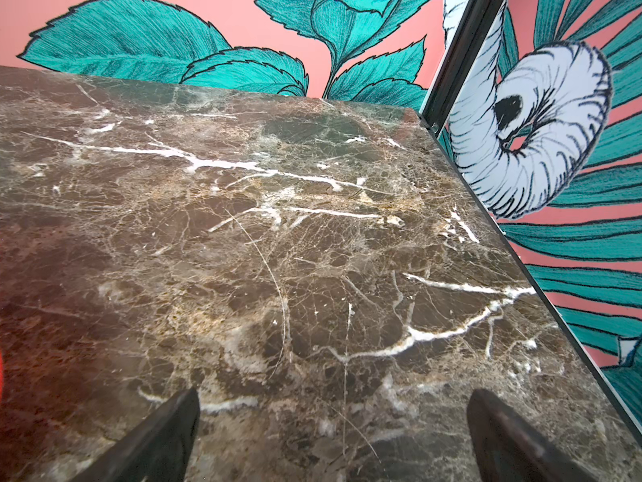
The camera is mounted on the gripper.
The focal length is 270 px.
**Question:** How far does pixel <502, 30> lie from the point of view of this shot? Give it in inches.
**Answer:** The camera is 12.9 inches from pixel <502, 30>.

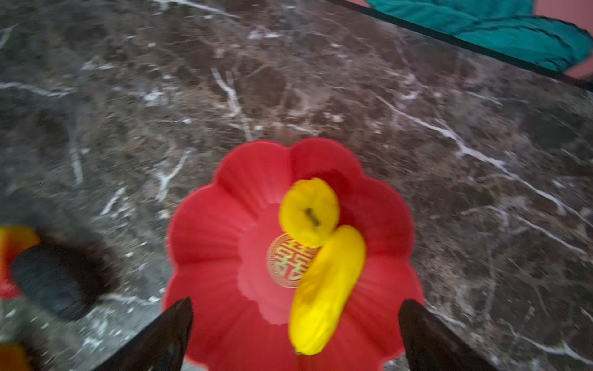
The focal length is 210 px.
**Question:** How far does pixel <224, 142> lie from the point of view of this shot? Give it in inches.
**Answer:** The camera is 11.1 inches from pixel <224, 142>.

